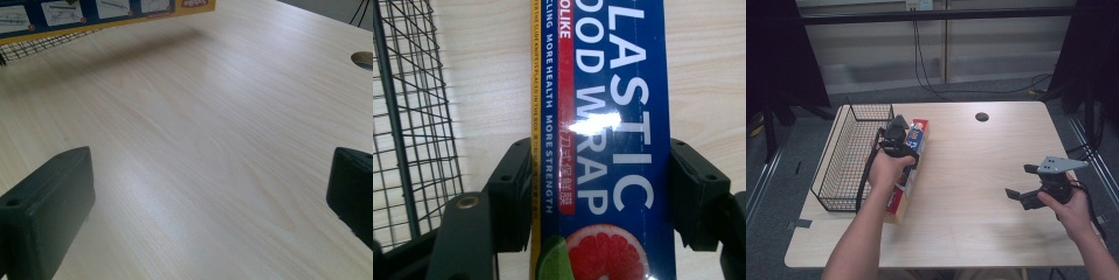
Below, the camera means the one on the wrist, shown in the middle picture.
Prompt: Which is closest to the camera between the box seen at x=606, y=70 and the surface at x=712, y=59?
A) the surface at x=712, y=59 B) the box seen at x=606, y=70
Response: B)

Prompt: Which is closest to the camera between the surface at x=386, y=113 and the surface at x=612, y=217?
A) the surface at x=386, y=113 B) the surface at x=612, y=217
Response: B)

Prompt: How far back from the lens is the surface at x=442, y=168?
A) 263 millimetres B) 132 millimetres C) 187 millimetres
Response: C)

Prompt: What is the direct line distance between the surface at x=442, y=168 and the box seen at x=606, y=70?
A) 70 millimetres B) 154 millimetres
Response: B)

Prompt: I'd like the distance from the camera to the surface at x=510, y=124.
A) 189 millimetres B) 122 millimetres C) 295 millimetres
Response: A)

